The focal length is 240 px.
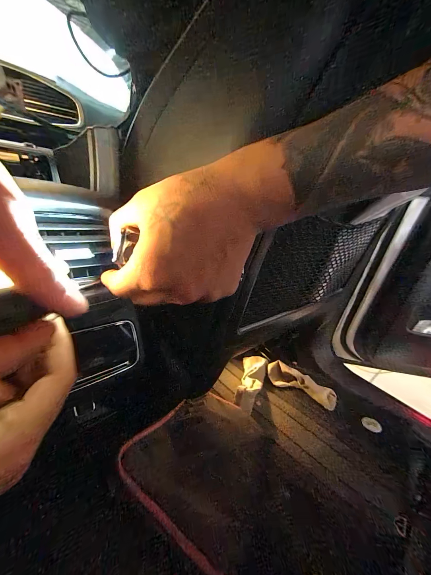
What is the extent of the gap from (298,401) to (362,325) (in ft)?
1.172

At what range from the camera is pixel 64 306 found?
0.130 meters

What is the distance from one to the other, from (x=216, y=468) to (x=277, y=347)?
0.432m

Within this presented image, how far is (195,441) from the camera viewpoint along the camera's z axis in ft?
1.539

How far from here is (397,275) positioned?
69.2cm

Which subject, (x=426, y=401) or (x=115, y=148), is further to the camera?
(x=426, y=401)

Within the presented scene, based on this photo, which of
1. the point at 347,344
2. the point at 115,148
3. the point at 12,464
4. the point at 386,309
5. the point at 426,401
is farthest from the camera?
the point at 426,401

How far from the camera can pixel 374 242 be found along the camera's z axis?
738 millimetres

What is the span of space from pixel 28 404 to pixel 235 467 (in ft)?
1.533

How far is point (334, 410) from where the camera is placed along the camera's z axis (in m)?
0.638

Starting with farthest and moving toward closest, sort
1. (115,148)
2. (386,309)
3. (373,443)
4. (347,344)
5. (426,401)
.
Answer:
(426,401), (347,344), (386,309), (373,443), (115,148)

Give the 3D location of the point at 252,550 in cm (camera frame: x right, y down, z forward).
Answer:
(5.9, 41.8, 37.5)

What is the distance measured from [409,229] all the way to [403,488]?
0.616 meters

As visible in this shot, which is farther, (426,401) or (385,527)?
(426,401)

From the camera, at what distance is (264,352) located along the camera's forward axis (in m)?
0.800

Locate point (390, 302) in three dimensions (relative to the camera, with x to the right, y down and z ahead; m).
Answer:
(0.532, 0.047, 0.717)

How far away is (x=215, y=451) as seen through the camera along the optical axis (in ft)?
1.559

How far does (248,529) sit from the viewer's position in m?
0.395

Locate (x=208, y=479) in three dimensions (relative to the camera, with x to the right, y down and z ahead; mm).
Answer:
(-12, 352, 432)

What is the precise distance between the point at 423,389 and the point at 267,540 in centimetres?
155.7

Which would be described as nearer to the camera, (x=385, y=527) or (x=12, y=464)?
(x=12, y=464)

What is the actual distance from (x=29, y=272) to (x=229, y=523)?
0.499 m

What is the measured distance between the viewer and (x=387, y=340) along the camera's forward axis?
0.724 m
